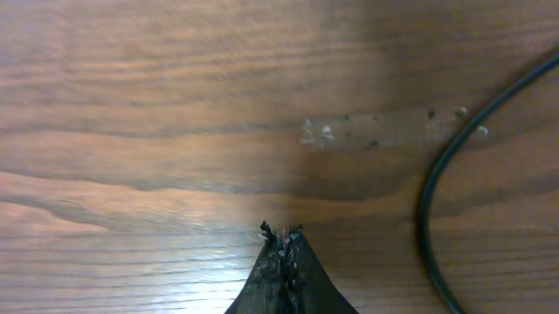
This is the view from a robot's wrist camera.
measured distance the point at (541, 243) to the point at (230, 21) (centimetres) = 17.6
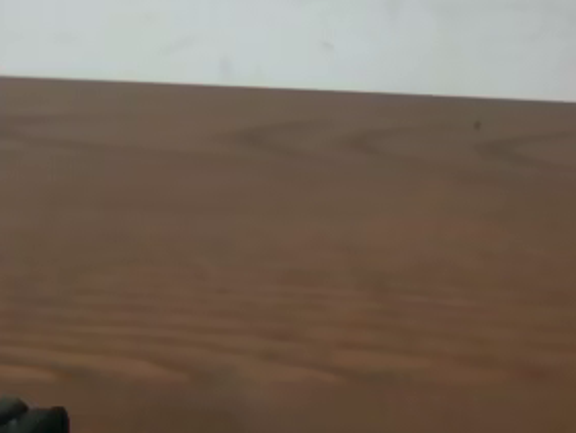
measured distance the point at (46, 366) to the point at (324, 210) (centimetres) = 19.2
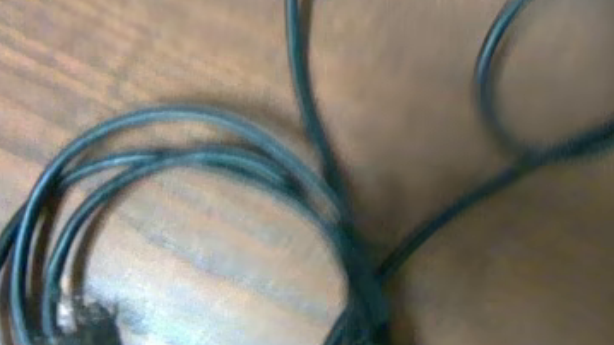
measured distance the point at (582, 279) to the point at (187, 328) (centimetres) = 12.9
